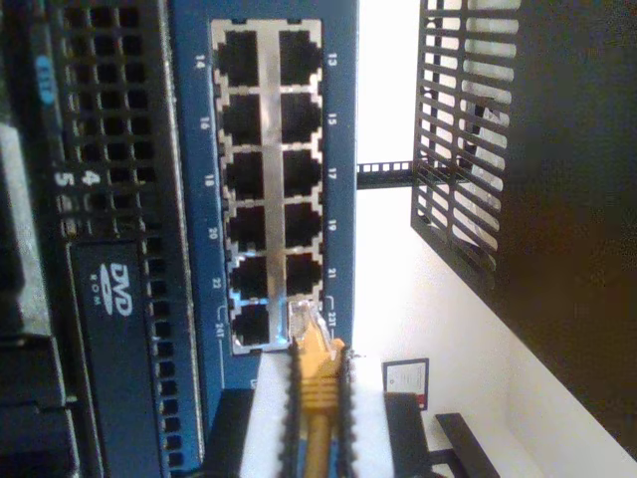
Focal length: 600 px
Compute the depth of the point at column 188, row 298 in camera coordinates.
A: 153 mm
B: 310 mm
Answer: A
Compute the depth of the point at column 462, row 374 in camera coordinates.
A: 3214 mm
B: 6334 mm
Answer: A
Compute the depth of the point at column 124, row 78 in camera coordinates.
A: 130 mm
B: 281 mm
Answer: A
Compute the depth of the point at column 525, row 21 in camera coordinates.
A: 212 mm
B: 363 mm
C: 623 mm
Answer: B
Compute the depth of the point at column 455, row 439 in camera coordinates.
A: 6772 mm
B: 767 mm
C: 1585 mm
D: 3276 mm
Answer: D
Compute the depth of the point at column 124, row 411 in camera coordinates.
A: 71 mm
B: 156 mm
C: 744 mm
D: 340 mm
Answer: B
